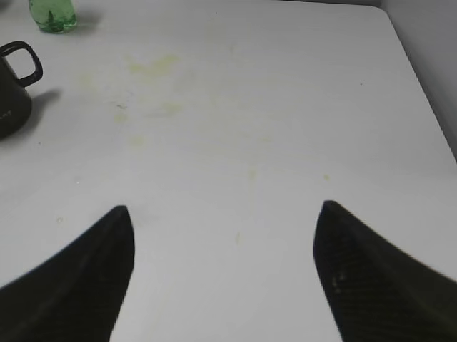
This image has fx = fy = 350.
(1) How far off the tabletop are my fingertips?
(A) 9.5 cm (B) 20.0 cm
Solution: B
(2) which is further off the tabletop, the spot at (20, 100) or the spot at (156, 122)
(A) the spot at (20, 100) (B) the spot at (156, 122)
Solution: A
